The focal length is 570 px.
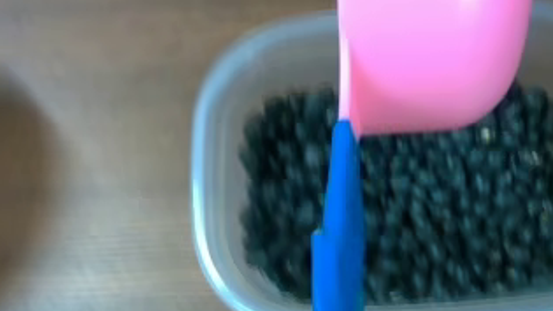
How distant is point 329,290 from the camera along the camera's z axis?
79 mm

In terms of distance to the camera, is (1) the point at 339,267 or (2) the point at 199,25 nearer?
(1) the point at 339,267

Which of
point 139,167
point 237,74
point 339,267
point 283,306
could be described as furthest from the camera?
point 139,167

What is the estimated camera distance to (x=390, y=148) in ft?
0.81

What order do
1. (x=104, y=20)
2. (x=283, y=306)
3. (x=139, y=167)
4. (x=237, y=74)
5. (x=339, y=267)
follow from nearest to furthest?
(x=339, y=267) < (x=283, y=306) < (x=237, y=74) < (x=139, y=167) < (x=104, y=20)

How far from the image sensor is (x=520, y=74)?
0.741 feet

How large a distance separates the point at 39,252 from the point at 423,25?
24.7 cm

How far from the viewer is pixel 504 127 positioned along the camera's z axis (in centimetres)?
23.0

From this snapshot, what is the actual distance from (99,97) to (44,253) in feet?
0.28

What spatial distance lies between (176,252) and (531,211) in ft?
0.54

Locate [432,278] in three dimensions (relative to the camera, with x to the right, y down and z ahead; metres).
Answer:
(0.062, 0.048, 0.216)

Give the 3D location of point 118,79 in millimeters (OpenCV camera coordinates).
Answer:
(-81, -38, 313)

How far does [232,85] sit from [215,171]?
33mm

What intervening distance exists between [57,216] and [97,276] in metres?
0.04

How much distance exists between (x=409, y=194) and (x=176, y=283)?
0.391 ft

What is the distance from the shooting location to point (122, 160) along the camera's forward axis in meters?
0.30

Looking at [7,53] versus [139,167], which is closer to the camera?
[139,167]

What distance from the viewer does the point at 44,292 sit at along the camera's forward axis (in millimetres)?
287

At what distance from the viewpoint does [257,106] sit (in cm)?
23.5

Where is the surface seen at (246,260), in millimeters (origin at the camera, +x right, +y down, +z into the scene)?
(-11, 39, 212)

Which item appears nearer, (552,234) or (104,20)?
(552,234)

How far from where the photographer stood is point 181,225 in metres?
0.28

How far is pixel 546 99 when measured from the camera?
0.734 ft
